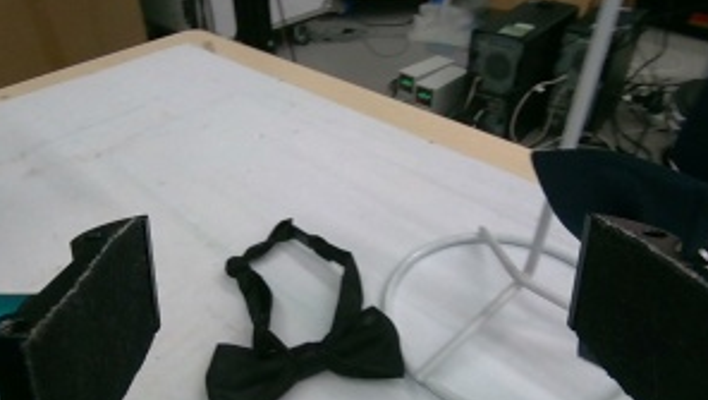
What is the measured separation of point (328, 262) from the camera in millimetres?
332

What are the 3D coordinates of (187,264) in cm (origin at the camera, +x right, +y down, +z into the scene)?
(-10.9, 4.2, 33.0)

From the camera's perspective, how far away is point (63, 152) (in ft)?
1.476

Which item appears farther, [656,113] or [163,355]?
[656,113]

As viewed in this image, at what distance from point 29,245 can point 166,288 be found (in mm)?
118

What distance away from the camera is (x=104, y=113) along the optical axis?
511 mm

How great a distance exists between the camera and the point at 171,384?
0.841ft

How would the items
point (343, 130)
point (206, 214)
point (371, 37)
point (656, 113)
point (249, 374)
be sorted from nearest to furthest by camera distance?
point (249, 374) < point (206, 214) < point (343, 130) < point (656, 113) < point (371, 37)

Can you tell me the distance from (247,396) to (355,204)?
0.580ft

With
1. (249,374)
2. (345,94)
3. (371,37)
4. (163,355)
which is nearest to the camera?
(249,374)

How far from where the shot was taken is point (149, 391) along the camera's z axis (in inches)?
9.95

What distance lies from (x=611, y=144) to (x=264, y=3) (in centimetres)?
112.7

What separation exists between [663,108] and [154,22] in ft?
6.961

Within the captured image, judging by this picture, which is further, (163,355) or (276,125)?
(276,125)

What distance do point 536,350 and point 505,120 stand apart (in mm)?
1461

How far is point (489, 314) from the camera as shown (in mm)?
274

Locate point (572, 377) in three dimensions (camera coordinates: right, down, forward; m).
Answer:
(0.108, 0.089, 0.265)

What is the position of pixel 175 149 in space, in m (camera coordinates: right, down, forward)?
(-0.158, -0.044, 0.451)

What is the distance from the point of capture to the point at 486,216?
37.0 cm

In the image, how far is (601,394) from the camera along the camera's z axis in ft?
0.843

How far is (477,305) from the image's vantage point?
11.98 inches

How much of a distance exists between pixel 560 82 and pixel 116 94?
1452mm
